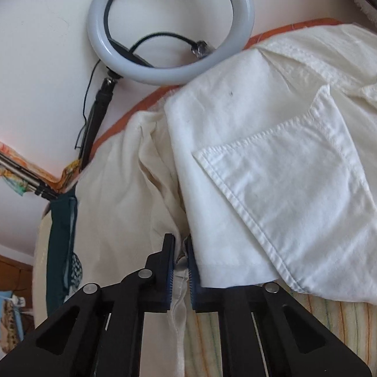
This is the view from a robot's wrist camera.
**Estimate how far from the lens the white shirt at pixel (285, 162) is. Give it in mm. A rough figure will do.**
74 mm

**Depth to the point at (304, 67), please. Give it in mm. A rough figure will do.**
84 mm

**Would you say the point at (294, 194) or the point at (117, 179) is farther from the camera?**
The point at (117, 179)

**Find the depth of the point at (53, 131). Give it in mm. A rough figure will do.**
322 mm

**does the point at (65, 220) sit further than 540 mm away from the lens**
No

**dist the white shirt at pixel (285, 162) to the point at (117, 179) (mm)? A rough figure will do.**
185 mm

